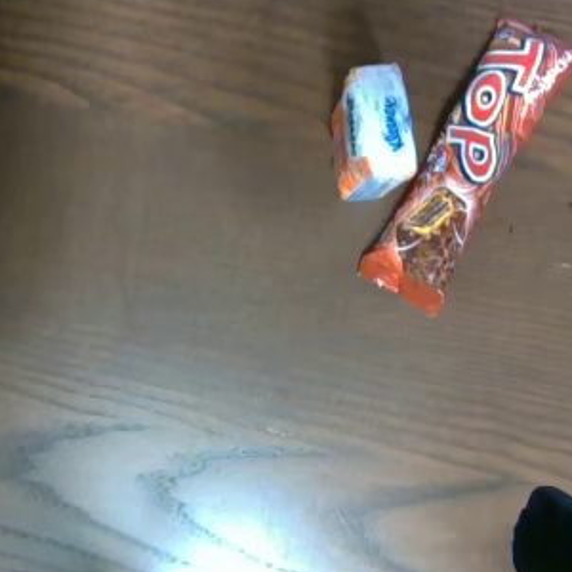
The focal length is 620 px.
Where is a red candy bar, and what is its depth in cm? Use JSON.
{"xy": [527, 63], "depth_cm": 33.9}
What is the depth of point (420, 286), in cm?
33.9
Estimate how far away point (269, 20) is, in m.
0.365
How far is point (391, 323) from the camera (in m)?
0.360
